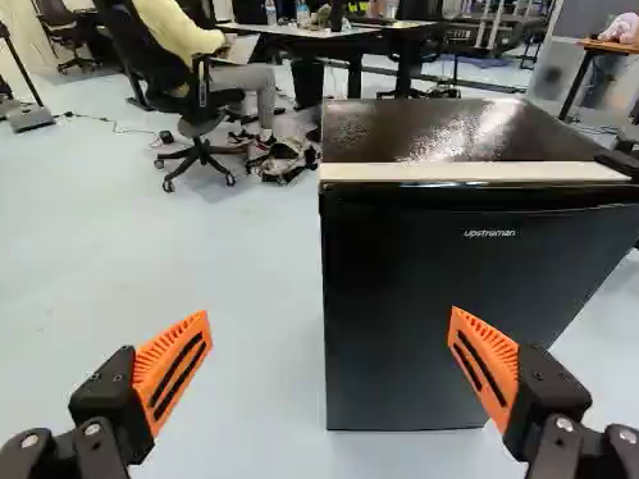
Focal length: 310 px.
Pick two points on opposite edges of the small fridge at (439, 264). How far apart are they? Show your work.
True span ≈ 45.5 cm
Endpoints: (323, 265), (618, 263)
Span in the image = √((618 - 323)² + (265 - 263)²) = 295 px
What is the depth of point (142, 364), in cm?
12.9
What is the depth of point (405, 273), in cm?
47.2
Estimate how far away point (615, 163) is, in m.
0.425
